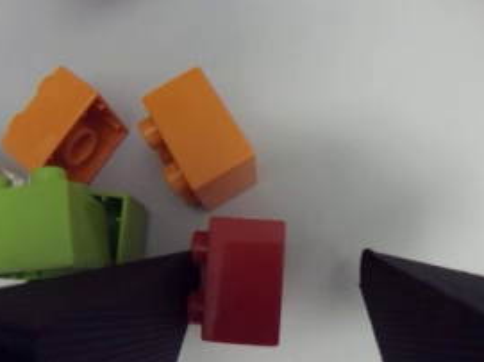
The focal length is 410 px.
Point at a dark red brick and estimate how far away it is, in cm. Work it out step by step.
Location: (243, 279)
Edge pixels: (201, 280), (281, 283)
Span in pixels = √((281 − 201)² + (283 − 280)²) = 80 px
Real span ≈ 2.0 cm
Distance = focal length × real span ÷ span in pixels = 410 × 2.0 ÷ 80 = 10.2 cm
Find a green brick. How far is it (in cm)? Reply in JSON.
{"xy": [36, 225], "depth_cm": 7.4}
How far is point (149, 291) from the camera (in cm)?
8.1
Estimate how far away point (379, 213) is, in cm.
13.3
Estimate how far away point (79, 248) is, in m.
0.08
